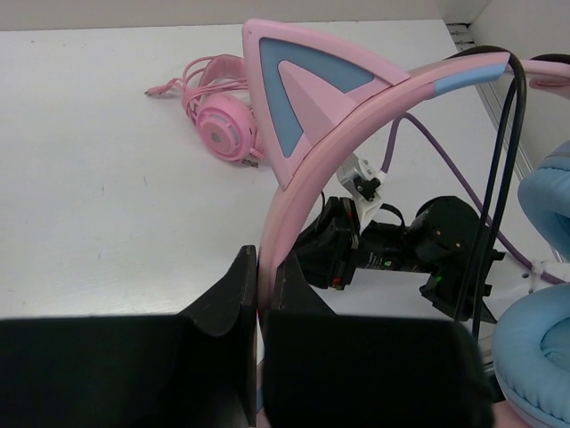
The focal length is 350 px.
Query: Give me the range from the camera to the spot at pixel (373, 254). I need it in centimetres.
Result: I'd estimate 40.2cm.
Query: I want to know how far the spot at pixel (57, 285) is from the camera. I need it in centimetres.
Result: I'd estimate 48.8cm.
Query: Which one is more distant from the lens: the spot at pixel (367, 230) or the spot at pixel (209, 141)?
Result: Farther: the spot at pixel (209, 141)
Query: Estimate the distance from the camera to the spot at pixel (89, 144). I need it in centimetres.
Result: Looks like 56.2cm.
